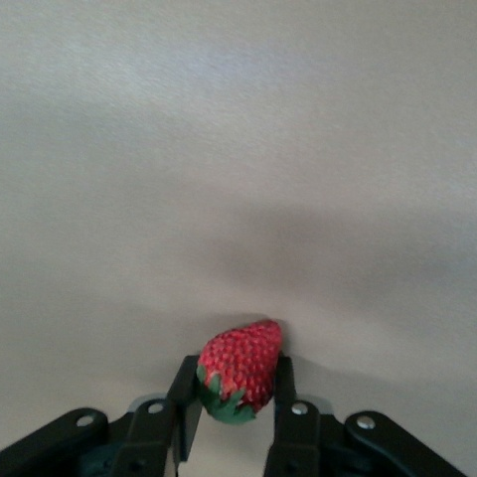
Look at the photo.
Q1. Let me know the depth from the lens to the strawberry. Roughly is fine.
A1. around 5 inches

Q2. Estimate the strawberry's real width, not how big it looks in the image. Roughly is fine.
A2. around 1 inch

